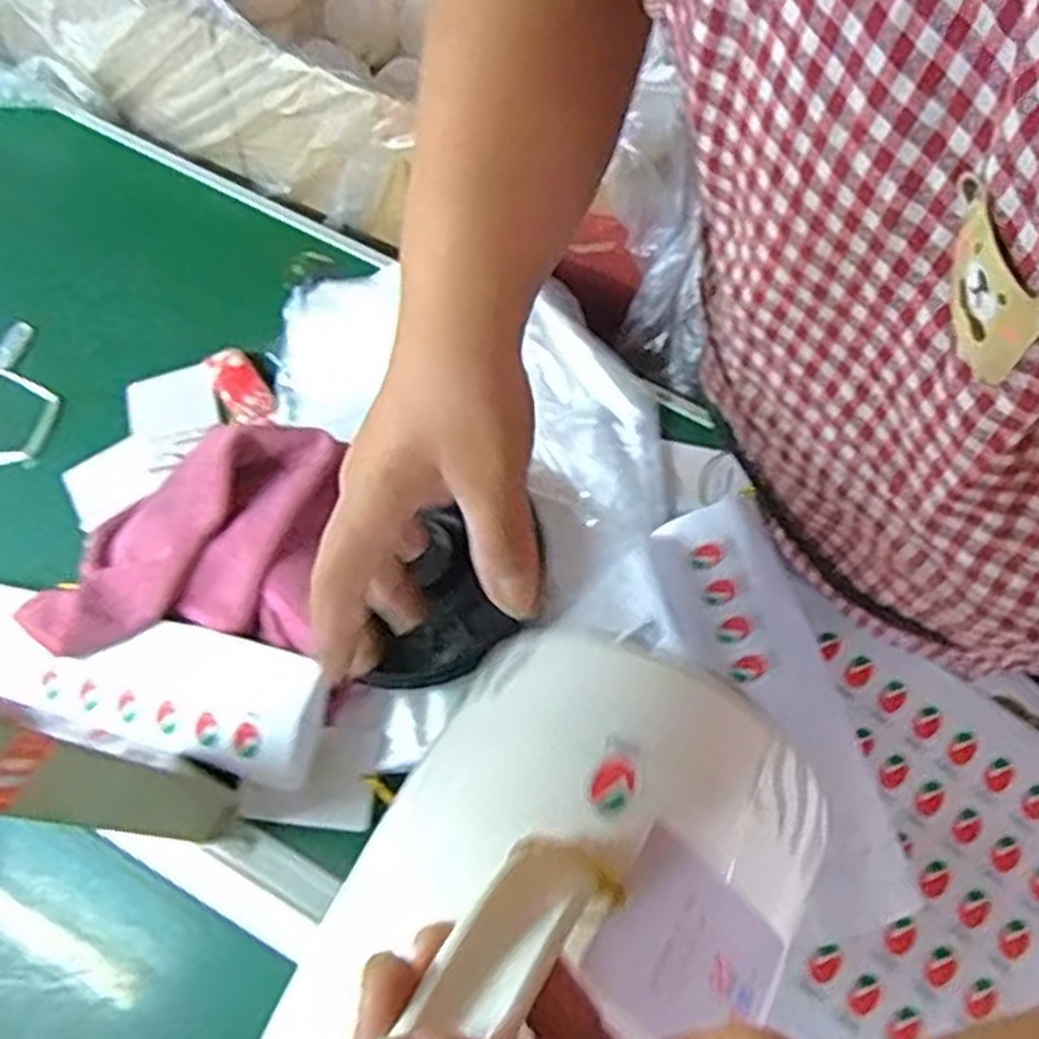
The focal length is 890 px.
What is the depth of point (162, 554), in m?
0.441
